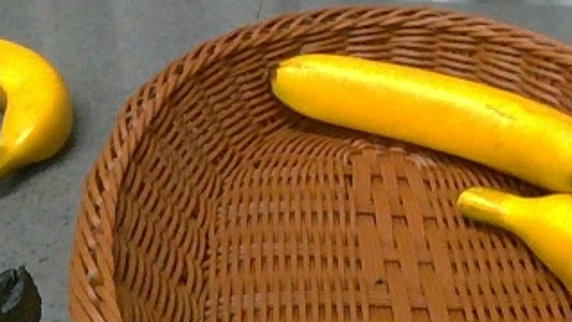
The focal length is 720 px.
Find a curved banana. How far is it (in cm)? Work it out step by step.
Location: (495, 128)
Edge pixels: (440, 150), (462, 80)
Size in the image = sqrt((462 - 440)^2 + (150 - 80)^2) = 73 px
Real size: about 3.8 cm
Depth = focal length * real size / size in the image = 720 * 3.8 / 73 = 37.5 cm
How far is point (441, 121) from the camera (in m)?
0.367
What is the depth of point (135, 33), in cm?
56.8
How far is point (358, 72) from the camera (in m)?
0.388
